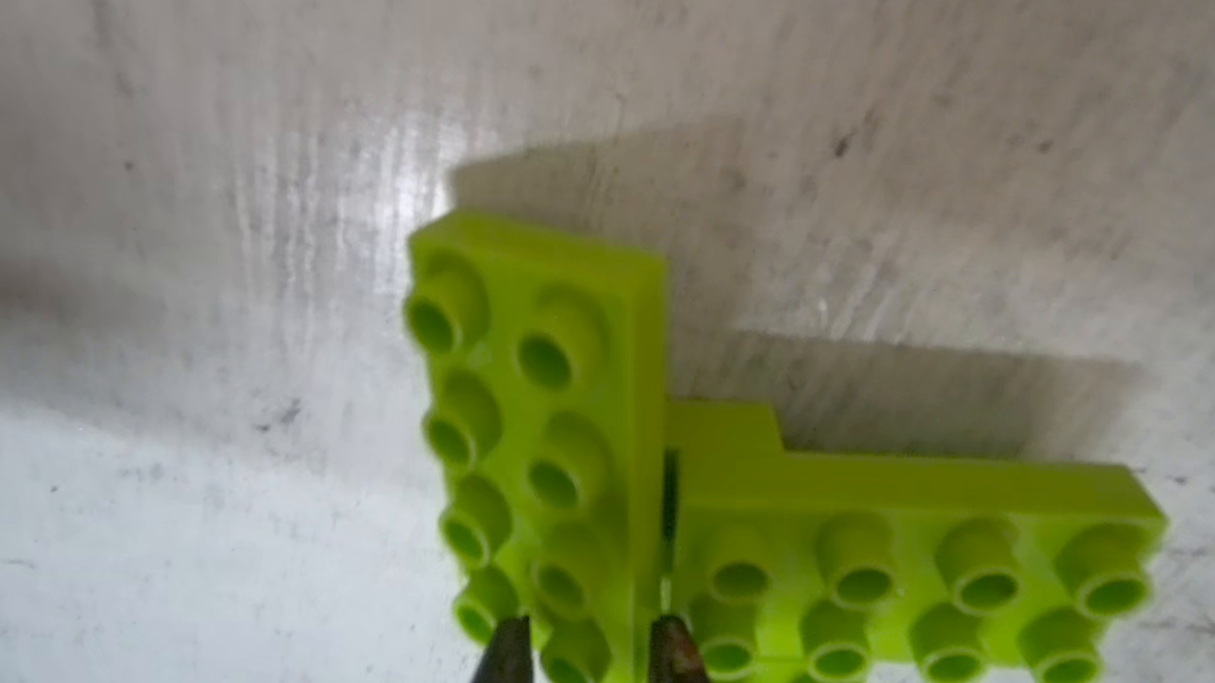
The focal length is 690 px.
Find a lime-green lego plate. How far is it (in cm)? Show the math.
Pixel: (943, 565)
Edges: (674, 535), (1145, 566)
Size in pixels = sqrt((1145 - 674)^2 + (566 - 535)^2) = 472 px
Physical size ≈ 6.1 cm
Distance from the camera = focal length * physical size / size in pixels = 690 * 6.1 / 472 = 8.9 cm
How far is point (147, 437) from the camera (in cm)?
11.3
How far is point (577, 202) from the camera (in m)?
0.092
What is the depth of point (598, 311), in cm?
7.7
